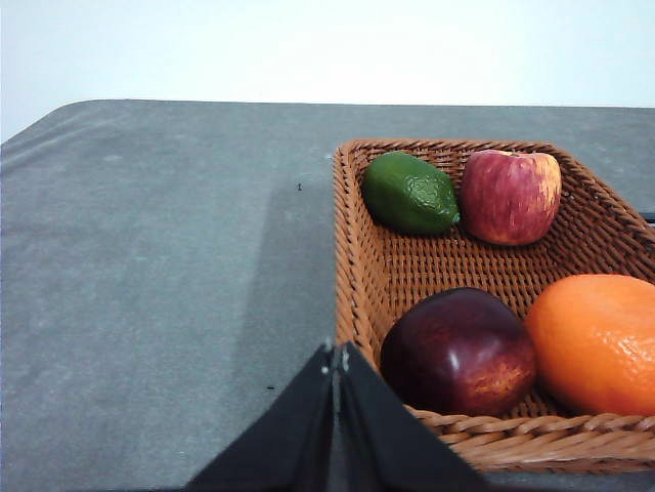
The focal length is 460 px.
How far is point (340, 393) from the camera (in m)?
0.107
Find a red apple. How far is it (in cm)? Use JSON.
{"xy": [510, 196], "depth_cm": 32.6}
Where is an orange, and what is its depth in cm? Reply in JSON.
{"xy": [599, 340], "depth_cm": 20.5}
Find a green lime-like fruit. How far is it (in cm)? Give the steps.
Position in the image: (409, 192)
Endpoints: (362, 176), (460, 216)
Span in the image = √((460 − 362)² + (216 − 176)²) = 106 px
True span ≈ 8.2 cm
Distance = focal length × true span ÷ span in the image = 460 × 8.2 ÷ 106 = 35.6 cm
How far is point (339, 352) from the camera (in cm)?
12.1
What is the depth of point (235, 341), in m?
0.288
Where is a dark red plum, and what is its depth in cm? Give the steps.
Position in the image: (459, 350)
Endpoints: (381, 348), (535, 354)
Span in the image = √((535 − 381)² + (354 − 348)²) = 154 px
True span ≈ 6.9 cm
Distance = focal length × true span ÷ span in the image = 460 × 6.9 ÷ 154 = 20.6 cm
